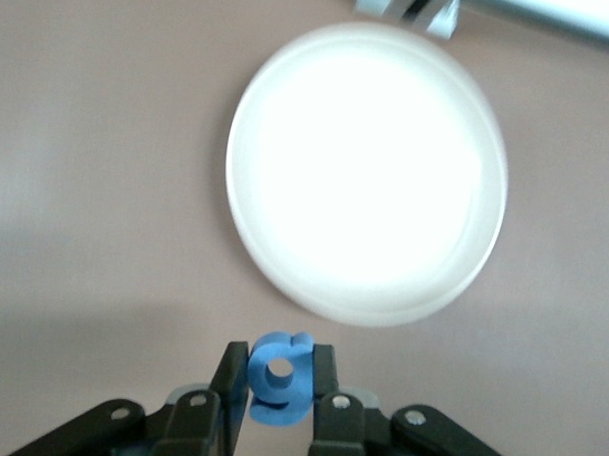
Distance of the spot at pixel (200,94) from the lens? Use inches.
11.5 inches
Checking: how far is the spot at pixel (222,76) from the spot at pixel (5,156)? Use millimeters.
144 millimeters
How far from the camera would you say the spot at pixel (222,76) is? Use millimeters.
296 millimeters
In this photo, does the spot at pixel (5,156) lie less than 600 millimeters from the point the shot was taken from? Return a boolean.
true
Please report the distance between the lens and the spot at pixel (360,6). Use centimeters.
32.4 centimeters
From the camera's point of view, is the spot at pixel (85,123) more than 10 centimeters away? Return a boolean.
true
